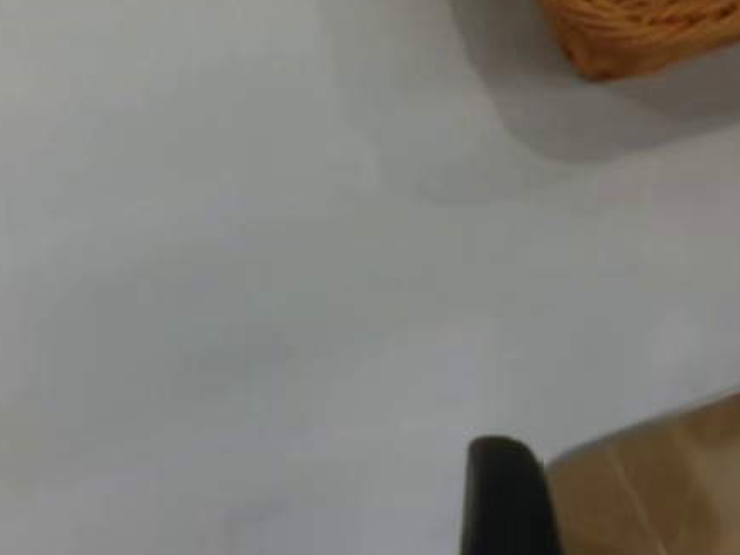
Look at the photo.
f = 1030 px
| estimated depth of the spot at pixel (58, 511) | 42 centimetres. |
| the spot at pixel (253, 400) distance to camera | 44 centimetres. |
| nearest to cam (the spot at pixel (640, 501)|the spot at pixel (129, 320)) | The spot at pixel (129, 320). |
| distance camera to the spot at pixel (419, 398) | 44 centimetres. |
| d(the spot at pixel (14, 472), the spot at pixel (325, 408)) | 13 centimetres. |
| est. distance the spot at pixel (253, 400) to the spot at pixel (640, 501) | 75 centimetres. |
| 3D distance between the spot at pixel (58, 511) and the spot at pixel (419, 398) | 16 centimetres. |
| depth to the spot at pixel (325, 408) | 44 centimetres. |
